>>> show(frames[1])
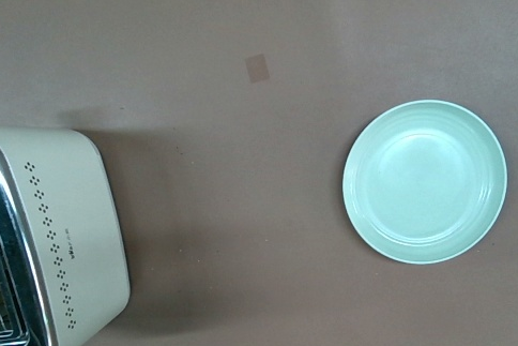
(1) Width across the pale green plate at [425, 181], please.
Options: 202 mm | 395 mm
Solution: 202 mm
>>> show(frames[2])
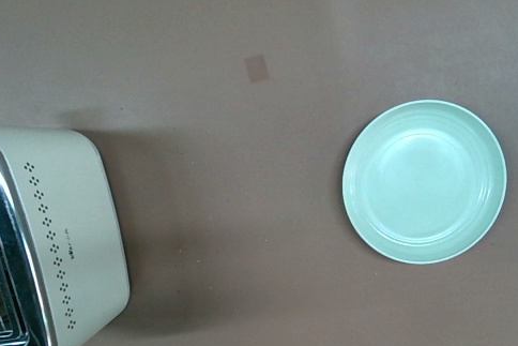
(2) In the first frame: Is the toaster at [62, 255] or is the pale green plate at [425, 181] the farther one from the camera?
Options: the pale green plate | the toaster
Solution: the pale green plate
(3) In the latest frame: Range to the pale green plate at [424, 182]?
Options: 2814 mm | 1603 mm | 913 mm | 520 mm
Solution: 520 mm
